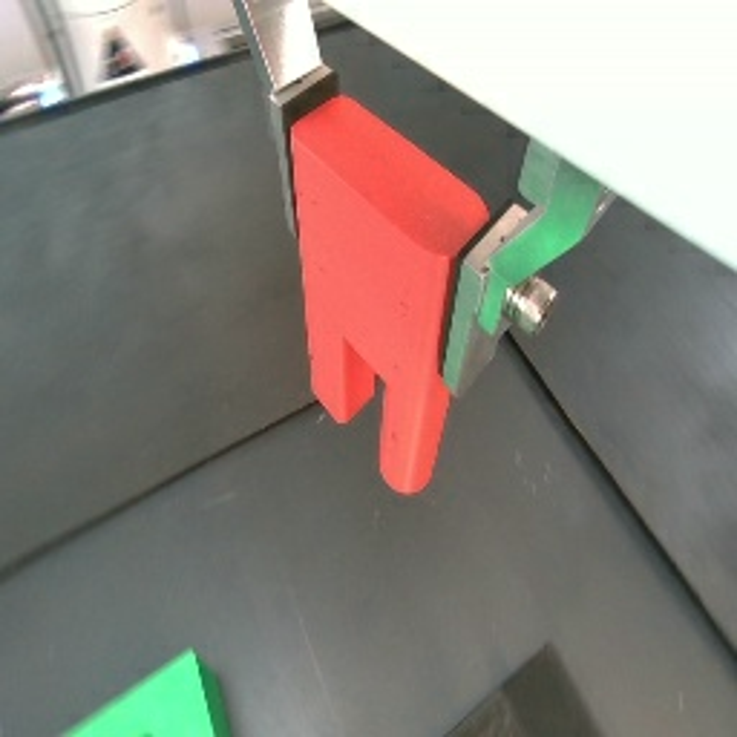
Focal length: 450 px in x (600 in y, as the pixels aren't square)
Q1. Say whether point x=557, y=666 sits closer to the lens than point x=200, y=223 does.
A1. Yes.

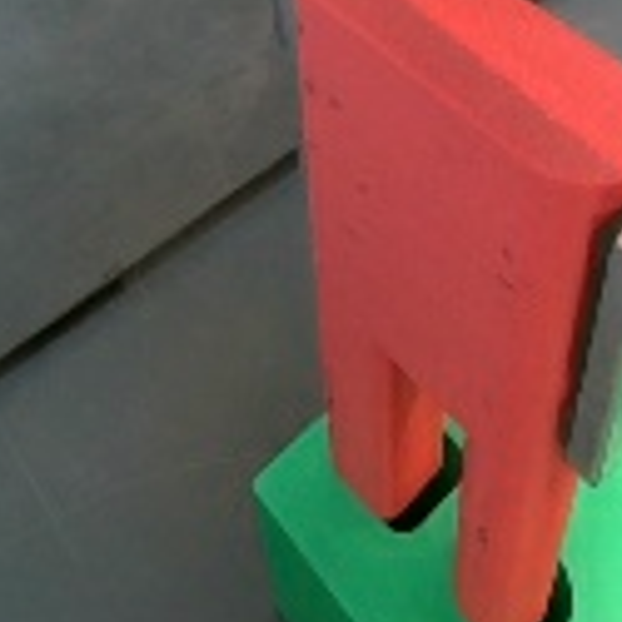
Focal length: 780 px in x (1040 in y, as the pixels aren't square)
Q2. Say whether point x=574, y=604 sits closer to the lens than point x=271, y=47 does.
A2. Yes.

